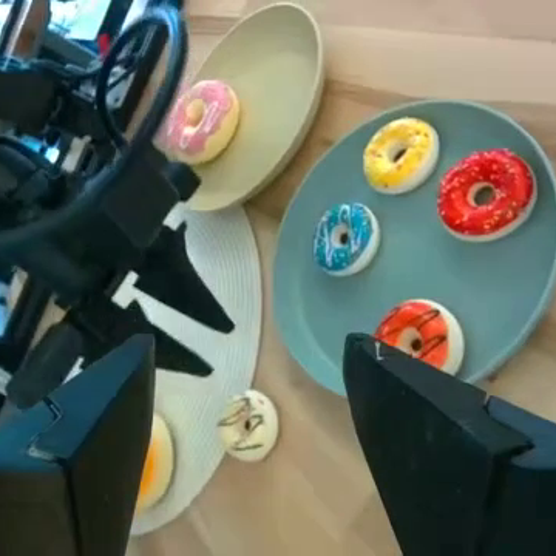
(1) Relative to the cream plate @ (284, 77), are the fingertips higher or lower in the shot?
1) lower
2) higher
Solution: 1
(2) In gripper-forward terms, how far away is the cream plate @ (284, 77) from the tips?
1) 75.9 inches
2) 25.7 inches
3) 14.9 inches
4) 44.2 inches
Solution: 3
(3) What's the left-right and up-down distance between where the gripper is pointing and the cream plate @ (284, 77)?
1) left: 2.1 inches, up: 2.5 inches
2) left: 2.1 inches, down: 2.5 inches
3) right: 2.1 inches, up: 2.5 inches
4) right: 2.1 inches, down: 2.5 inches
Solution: 3
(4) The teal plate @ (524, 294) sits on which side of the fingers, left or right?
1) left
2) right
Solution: 2
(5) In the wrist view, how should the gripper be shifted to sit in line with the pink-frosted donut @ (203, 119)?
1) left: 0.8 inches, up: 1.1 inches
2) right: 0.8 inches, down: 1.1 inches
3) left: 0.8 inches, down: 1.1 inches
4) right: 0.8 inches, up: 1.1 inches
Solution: 1
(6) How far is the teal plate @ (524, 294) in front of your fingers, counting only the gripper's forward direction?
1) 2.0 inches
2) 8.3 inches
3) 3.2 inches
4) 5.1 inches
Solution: 4
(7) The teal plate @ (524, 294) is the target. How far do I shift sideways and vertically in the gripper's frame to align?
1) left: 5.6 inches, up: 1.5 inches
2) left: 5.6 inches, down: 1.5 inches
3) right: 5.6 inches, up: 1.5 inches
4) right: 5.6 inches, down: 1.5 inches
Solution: 4
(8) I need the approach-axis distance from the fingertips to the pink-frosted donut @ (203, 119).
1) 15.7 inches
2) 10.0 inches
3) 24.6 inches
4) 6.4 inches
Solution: 1
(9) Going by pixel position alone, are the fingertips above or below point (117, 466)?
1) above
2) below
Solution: 1
